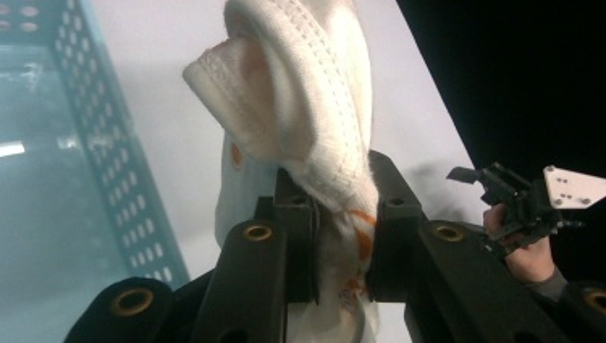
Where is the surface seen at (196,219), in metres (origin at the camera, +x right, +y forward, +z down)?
(-0.091, 0.299, 0.041)

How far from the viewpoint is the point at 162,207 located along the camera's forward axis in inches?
7.89

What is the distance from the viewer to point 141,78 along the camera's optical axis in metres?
0.307

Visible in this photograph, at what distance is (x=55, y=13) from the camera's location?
0.773 feet

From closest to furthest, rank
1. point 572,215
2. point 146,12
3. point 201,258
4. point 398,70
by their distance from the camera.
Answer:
point 201,258
point 146,12
point 572,215
point 398,70

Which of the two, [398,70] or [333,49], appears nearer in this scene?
[333,49]

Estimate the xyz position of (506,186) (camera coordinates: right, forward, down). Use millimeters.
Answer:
(273, 471, 21)

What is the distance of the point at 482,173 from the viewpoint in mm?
482

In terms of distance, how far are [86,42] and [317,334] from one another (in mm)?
224

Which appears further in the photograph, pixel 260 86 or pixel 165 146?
pixel 165 146

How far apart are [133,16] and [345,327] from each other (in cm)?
34.0

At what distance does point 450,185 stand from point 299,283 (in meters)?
0.555

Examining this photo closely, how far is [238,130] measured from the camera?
3.50 inches

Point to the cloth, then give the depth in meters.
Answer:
(301,94), 0.077 meters

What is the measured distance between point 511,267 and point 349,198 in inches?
20.12

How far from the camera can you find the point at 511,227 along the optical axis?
43.9 centimetres

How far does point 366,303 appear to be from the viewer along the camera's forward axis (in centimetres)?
8.7

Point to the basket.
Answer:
(109, 157)

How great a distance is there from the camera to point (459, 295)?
56mm
